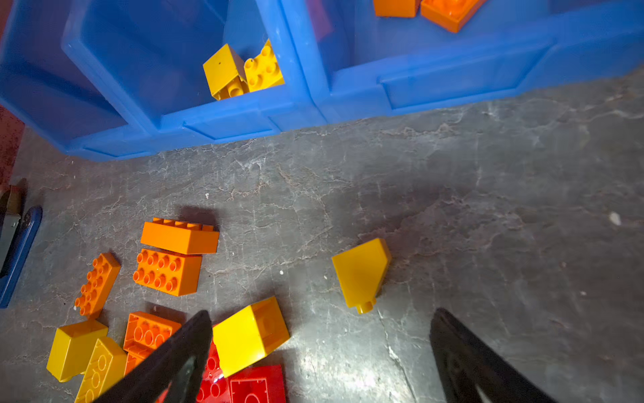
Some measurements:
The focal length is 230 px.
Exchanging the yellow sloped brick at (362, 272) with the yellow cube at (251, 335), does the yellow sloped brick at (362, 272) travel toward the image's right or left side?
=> Left
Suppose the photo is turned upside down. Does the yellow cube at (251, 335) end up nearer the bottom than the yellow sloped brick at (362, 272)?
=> No
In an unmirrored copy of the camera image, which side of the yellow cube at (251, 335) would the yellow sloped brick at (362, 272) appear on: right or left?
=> Right
